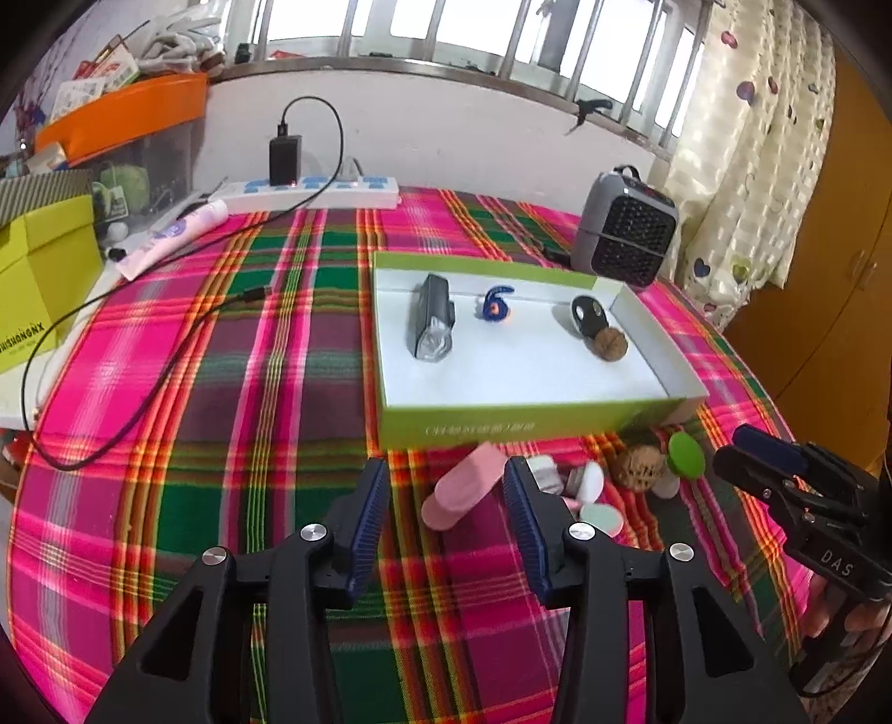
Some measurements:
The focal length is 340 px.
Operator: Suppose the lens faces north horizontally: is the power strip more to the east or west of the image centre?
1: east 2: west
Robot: 2
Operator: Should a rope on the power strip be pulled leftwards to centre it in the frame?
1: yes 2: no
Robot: 2
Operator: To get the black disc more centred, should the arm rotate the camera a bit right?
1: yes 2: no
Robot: 1
